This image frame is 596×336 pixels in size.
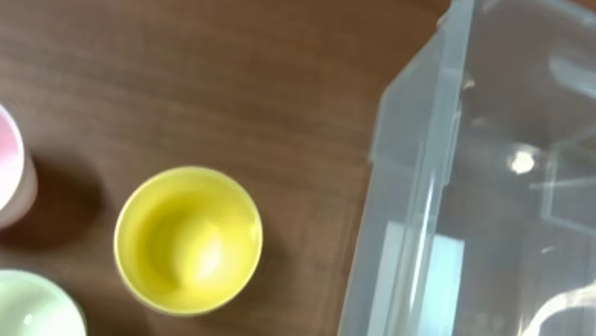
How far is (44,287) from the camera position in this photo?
0.784 feet

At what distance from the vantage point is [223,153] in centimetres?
36.1

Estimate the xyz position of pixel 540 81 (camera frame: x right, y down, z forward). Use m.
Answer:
(0.172, -0.061, 0.347)

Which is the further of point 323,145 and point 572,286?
point 572,286

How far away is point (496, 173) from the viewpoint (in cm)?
41.5

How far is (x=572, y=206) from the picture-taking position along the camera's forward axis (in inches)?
16.87

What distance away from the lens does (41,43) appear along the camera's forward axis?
344mm

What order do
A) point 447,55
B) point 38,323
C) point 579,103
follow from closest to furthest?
point 447,55, point 38,323, point 579,103

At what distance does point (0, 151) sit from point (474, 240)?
348 millimetres

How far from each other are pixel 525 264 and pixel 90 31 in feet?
1.256

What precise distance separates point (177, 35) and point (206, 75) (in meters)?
0.035

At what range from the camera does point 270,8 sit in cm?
39.4

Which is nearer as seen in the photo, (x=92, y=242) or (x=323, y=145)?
(x=92, y=242)

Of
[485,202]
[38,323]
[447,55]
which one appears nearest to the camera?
[447,55]

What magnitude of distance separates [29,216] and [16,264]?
1.24 inches

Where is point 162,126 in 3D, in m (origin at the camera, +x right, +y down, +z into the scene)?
(-0.095, -0.029, 0.353)

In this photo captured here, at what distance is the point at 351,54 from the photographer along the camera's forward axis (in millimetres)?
405

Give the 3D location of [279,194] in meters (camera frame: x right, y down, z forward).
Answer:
(-0.013, 0.020, 0.365)

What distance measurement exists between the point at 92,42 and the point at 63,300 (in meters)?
0.190

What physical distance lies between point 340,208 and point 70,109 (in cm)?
20.1

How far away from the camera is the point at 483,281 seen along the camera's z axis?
0.393m

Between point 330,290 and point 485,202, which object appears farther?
point 485,202

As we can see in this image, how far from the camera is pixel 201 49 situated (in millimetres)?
373
